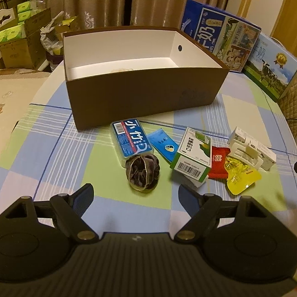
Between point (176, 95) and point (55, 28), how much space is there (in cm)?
100.3

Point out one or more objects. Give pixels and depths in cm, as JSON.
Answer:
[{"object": "red packet", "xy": [218, 165], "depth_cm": 28.9}, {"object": "blue floss case", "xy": [132, 141], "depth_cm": 27.9}, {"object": "green-white carton", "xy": [193, 158], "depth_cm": 23.4}, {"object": "brown open box", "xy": [140, 93], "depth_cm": 29.2}, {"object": "white box", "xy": [252, 151], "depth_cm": 30.2}, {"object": "blue sachet", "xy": [162, 145], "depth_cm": 31.9}]

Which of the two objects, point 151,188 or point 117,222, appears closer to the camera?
point 117,222

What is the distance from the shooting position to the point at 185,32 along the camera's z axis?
1.414 ft

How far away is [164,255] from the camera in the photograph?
0.166ft

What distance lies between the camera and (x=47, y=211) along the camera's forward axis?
0.267 feet

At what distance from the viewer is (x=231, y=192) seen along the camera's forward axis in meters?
0.287

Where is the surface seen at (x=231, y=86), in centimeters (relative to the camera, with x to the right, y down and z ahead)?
(28.3, -20.7, 49.9)

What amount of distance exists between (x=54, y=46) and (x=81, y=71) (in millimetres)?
710

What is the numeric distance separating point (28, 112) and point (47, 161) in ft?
0.498

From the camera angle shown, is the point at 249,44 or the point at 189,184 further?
the point at 249,44

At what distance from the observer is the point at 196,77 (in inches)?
12.16

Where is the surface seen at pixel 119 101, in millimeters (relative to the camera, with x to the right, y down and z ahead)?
(-50, -82, 289)

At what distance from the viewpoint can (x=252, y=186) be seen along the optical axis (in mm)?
303

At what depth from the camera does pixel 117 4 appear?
102.7cm

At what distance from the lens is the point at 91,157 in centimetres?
28.3

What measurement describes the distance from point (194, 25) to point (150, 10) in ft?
3.628

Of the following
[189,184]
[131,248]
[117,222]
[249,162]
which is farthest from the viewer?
[249,162]
